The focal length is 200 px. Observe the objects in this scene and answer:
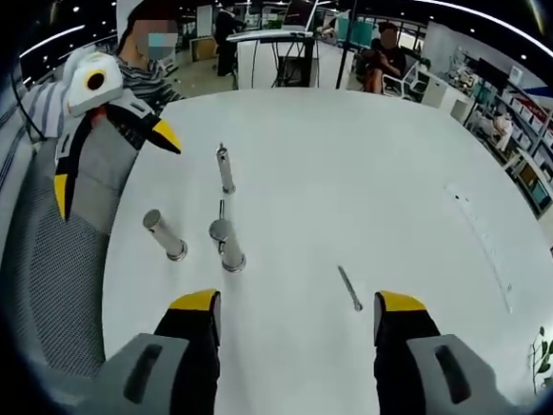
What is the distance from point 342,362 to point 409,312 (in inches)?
4.52

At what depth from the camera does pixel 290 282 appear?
190mm

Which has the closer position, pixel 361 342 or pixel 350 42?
pixel 361 342

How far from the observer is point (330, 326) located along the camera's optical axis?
161 mm

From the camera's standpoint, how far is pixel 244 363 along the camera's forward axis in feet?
0.455

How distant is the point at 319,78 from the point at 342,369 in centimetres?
216.4

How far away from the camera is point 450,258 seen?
0.199 meters

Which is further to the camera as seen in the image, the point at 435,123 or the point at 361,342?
the point at 435,123

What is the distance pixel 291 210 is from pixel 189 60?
5667 mm

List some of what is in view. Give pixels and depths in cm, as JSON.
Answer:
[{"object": "loose cotter pin", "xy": [349, 287], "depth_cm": 18.5}]

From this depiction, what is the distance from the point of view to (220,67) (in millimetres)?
2902

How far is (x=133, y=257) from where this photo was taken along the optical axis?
0.194 meters

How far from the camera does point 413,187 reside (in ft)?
0.923

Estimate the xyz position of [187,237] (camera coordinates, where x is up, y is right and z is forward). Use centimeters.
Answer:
(-3.5, -10.4, 21.7)

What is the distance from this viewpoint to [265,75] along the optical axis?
1.686 metres

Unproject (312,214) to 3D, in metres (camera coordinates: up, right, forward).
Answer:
(-0.009, 0.044, 0.243)

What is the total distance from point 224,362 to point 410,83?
3622 mm

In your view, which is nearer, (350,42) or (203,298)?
(203,298)
